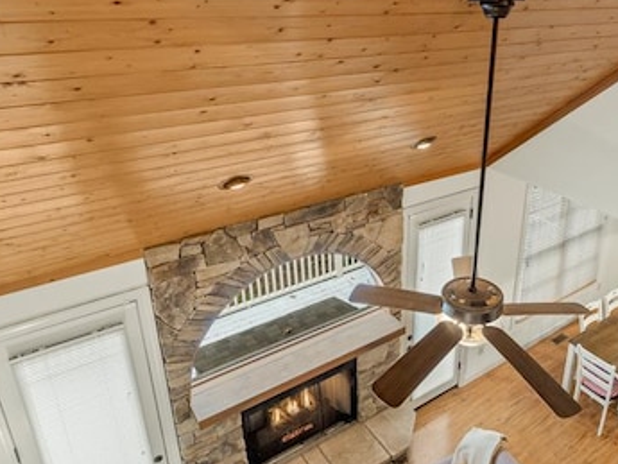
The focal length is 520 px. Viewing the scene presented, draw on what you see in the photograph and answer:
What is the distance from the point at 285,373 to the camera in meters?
4.25

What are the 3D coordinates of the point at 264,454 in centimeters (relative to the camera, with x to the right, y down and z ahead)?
(-33, 183, 465)

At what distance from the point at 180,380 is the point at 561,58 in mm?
3259

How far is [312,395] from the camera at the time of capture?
15.5 feet

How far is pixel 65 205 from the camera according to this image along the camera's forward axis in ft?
8.45

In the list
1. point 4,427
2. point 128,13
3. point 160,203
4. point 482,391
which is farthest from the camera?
point 482,391

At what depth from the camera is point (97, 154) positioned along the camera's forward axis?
224 centimetres

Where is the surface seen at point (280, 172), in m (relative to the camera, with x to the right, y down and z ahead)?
(-0.15, -0.35, 3.11)

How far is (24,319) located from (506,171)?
3.77 meters

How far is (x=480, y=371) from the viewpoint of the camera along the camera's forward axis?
5.71m

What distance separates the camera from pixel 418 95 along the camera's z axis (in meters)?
2.70

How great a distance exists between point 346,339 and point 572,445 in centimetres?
248

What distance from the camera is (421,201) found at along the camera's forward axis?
4.49 metres

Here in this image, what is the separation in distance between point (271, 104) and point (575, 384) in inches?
186

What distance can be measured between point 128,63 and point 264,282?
10.7ft

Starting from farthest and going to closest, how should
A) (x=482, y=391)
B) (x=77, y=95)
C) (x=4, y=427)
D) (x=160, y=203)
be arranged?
(x=482, y=391)
(x=4, y=427)
(x=160, y=203)
(x=77, y=95)

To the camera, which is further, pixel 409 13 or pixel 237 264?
pixel 237 264

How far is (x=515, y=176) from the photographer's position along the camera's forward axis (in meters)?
4.51

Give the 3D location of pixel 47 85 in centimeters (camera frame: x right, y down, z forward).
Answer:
(-77, -45, 171)

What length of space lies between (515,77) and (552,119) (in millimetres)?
1217

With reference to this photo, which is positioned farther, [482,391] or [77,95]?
[482,391]

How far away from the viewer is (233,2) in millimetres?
1565
